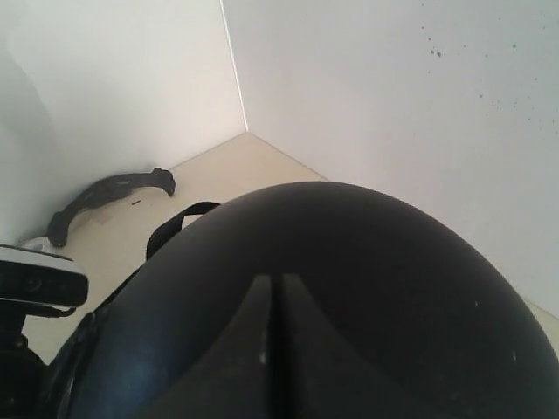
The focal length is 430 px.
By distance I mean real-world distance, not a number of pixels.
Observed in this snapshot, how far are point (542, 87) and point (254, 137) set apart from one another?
67.3 centimetres

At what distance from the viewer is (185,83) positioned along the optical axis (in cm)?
85.8

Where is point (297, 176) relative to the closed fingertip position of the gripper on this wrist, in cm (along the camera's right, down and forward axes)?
(4.0, -6.1, 76.0)

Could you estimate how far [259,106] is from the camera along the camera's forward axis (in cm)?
93.7

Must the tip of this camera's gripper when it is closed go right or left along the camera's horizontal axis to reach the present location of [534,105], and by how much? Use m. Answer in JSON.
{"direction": "right", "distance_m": 0.264}

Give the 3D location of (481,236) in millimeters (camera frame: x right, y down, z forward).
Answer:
(284, 63, 607)

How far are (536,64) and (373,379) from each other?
0.46m

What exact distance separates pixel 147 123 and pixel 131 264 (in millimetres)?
273

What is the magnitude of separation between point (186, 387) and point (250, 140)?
0.96 metres

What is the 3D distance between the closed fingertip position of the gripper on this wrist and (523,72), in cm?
43.2

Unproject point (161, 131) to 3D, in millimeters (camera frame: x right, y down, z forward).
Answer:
(-236, -120, 867)

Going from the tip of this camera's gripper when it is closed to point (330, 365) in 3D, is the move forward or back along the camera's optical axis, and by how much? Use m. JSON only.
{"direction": "back", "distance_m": 0.046}

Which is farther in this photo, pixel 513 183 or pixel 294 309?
pixel 513 183

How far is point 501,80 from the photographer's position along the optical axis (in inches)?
18.21

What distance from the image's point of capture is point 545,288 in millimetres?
563

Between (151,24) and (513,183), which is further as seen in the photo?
(151,24)

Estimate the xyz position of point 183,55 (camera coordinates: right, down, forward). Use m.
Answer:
(-0.182, -0.262, 0.833)

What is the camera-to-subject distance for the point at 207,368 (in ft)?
0.24

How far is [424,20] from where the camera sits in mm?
500

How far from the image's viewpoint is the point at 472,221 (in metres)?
0.60

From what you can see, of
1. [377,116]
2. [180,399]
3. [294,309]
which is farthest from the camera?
[377,116]

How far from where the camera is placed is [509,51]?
0.44 meters

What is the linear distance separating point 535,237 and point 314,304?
53.5 cm

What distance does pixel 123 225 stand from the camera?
0.84 meters

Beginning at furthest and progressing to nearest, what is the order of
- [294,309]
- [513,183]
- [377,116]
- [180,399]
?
[377,116]
[513,183]
[294,309]
[180,399]

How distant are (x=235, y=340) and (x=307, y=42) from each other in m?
0.67

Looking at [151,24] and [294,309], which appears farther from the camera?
[151,24]
